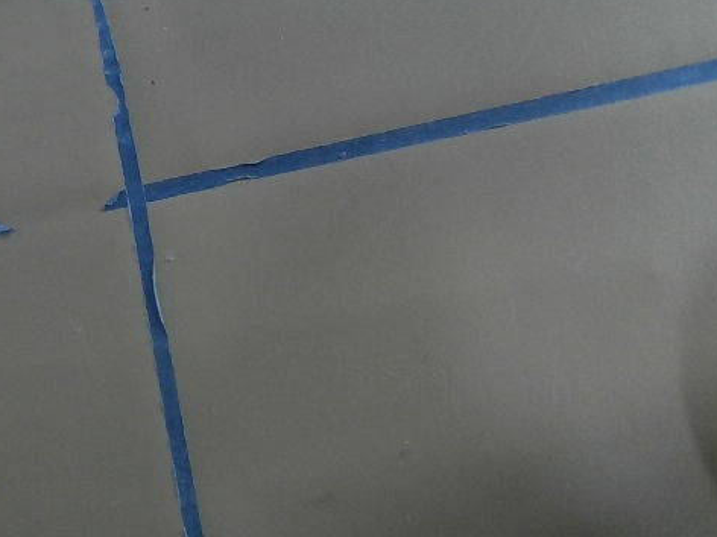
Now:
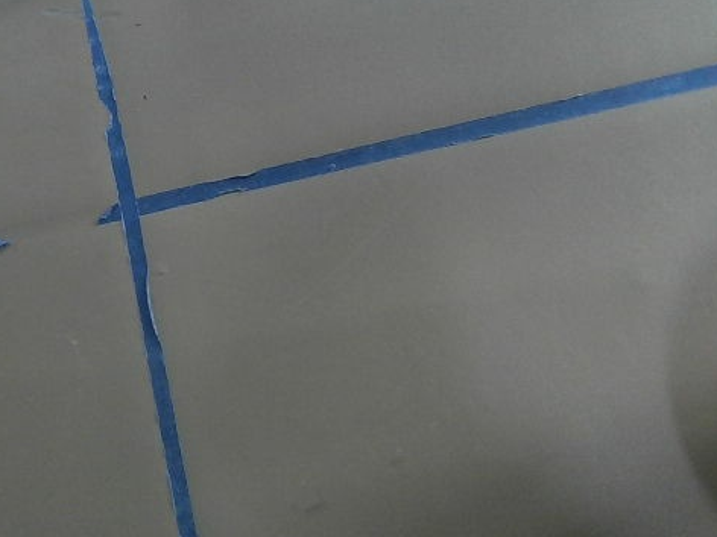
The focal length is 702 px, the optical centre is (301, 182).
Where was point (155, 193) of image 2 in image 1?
[163, 179]
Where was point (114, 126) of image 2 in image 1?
[121, 112]
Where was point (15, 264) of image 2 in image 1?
[19, 250]
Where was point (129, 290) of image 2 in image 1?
[135, 278]
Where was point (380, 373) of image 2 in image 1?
[389, 365]
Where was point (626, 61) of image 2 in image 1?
[643, 51]
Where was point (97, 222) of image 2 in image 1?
[103, 208]
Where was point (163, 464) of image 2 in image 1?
[167, 455]
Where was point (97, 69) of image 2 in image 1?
[105, 53]
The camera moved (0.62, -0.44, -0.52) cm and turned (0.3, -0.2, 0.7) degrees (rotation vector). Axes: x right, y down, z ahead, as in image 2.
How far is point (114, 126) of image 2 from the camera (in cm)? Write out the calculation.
Match in image 1: (121, 112)
Lens distortion: small
With the camera's turn undone = (121, 112) rotated by (-0.3, 0.2, -0.7) degrees = (123, 118)
Shift in x = 123 - 114 = 9 px, too small to triangulate
Depth ≈ 38.6 cm
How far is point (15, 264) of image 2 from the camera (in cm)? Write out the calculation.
Match in image 1: (19, 250)
Lens distortion: small
With the camera's turn undone = (19, 250) rotated by (-0.3, 0.2, -0.7) degrees = (23, 257)
Shift in x = 23 - 15 = 8 px, too small to triangulate
Depth ≈ 39.4 cm
